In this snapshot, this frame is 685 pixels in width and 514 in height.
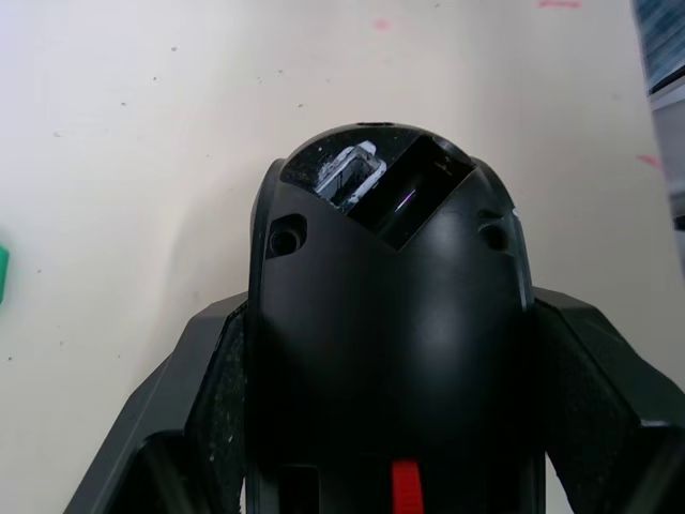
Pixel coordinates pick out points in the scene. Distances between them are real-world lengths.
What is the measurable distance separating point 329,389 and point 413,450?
18 mm

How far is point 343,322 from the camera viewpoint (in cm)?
7.7

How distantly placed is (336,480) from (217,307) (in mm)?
39

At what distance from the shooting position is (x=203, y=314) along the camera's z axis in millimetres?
79

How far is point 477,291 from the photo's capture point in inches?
3.16

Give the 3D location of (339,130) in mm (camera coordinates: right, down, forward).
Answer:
(-1, -29, 97)

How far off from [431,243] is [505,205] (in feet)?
0.069

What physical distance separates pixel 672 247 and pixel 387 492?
151 millimetres

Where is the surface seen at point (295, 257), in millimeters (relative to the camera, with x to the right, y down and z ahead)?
(-9, 0, 81)

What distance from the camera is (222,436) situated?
6.4 cm

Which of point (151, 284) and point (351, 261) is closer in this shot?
point (351, 261)

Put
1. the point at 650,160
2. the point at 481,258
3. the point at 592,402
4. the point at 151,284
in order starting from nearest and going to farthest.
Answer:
the point at 592,402 → the point at 481,258 → the point at 151,284 → the point at 650,160

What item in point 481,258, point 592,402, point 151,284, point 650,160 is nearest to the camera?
point 592,402

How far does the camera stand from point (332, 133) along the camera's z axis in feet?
0.310

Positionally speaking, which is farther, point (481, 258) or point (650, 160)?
point (650, 160)

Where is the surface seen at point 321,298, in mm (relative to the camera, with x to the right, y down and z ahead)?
(-4, 8, 78)

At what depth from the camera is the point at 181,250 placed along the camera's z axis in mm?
144

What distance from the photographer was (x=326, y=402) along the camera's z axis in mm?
73

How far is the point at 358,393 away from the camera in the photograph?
73 mm

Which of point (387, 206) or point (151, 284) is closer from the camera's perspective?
point (387, 206)

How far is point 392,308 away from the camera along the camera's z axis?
0.255 ft

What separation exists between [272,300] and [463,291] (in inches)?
1.43

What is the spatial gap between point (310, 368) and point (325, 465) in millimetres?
16
